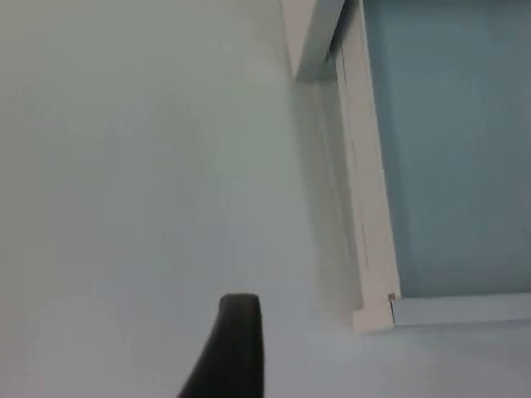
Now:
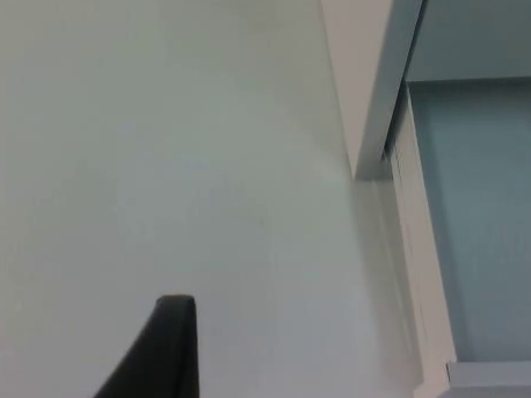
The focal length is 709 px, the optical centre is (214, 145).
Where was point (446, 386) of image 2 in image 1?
[390, 323]
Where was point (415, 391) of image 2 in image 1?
[353, 314]
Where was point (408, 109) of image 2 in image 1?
[359, 7]
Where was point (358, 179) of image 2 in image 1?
[300, 80]
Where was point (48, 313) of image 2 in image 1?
out of view
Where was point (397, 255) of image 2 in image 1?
[338, 167]
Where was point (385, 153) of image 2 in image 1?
[330, 54]
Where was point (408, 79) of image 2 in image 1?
out of view
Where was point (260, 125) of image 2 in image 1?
[191, 18]
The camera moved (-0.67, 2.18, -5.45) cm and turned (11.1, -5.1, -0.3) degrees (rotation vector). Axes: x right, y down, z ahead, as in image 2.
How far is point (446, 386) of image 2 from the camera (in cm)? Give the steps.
In image 1: (390, 323)
Lens distortion: small
Corrected for the turn = (390, 323) rotated by (-11.1, 5.1, 0.3) degrees = (473, 487)
Disparity in y = 487 - 386 = 101 px
Pixels from centre = 487 - 145 = 342 px
Depth = (focal length * move down - pixels from centre * move ahead) / disparity = (709 * 2.18 - 342 * (-5.45)) / 101 = (1545.62 - (-1863.9)) / 101 = 3409.52 / 101 = 33.8 cm
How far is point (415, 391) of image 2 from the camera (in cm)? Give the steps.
In image 1: (353, 314)
Lens distortion: small
Corrected for the turn = (353, 314) rotated by (-11.1, 5.1, 0.3) degrees = (431, 475)
Disparity in y = 475 - 391 = 84 px
Pixels from centre = 475 - 145 = 330 px
Depth = (focal length * move down - pixels from centre * move ahead) / disparity = (709 * 2.18 - 330 * (-5.45)) / 84 = (1545.62 - (-1798.5)) / 84 = 3344.12 / 84 = 39.8 cm
